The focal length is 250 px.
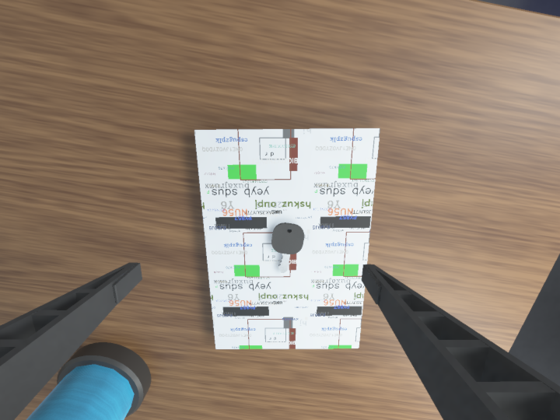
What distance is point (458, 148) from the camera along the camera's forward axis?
21.5 cm

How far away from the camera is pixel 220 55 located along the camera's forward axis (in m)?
0.196

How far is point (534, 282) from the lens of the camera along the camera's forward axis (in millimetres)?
251

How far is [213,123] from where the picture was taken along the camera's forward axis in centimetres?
21.0

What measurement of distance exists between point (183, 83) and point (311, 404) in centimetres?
35.8

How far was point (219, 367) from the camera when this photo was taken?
0.281 metres

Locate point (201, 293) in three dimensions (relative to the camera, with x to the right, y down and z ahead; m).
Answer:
(-0.079, 0.084, 0.255)

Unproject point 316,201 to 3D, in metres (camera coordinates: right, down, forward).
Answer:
(0.031, -0.008, 0.216)

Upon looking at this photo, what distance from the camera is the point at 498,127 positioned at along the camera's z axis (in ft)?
0.689

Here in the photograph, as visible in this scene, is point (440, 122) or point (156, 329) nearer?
point (440, 122)

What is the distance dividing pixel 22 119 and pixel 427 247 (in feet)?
1.216

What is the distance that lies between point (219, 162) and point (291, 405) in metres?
0.289

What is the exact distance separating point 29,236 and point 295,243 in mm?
250

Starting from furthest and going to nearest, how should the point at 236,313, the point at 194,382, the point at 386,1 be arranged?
1. the point at 194,382
2. the point at 236,313
3. the point at 386,1

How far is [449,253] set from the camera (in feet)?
0.794

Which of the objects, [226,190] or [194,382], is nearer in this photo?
[226,190]

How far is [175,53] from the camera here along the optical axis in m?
0.196
